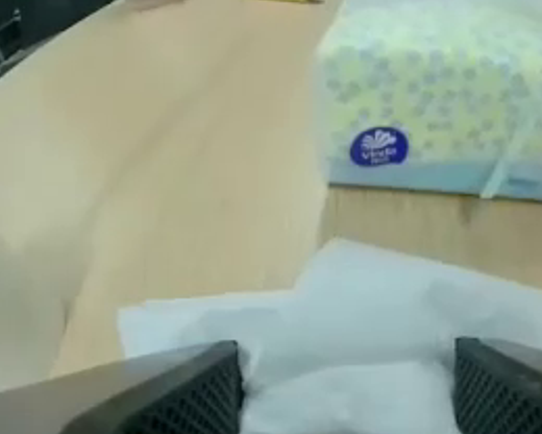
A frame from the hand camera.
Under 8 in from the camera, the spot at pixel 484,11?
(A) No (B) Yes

B

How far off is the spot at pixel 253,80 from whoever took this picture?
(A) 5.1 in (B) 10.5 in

B

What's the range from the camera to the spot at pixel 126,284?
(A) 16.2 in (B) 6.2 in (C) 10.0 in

B

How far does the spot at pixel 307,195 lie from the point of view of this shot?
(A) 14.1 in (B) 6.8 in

B

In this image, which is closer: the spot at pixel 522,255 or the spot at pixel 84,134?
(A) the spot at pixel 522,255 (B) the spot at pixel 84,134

A

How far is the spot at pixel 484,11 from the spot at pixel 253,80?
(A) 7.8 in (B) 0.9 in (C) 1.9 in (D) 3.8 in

A

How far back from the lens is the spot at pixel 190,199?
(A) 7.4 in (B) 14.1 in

A

